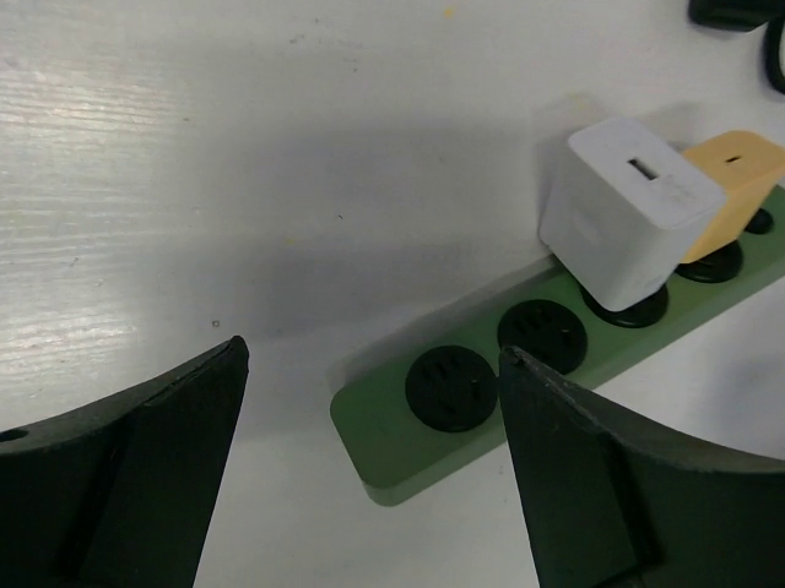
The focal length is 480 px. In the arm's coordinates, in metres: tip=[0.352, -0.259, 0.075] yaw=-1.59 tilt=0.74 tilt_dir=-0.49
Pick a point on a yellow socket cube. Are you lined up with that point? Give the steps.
Yellow socket cube: pixel (740, 159)
Spot straight below the gripper: (324, 307)
Offset right in the image ~ 0.155 m
Offset up in the image ~ 0.062 m
Image right, in the arm's axes = (cos(yaw), sin(yaw)) = (cos(-1.59), sin(-1.59)) = (-0.019, -1.000)
Image up, in the arm's axes = (-sin(yaw), cos(yaw)) = (1.000, -0.019)
Move = offset right * image right + offset up * image up = 0.155 * (-0.019, -1.000) + 0.062 * (1.000, -0.019) = (0.059, -0.156) m
Goal = tip + move = (0.352, -0.259) + (0.059, -0.156) = (0.411, -0.415) m
Length of the move = sqrt(0.059**2 + (-0.156)**2) = 0.167 m
Lined up (within 0.02 m)? 0.167 >= 0.02, so no
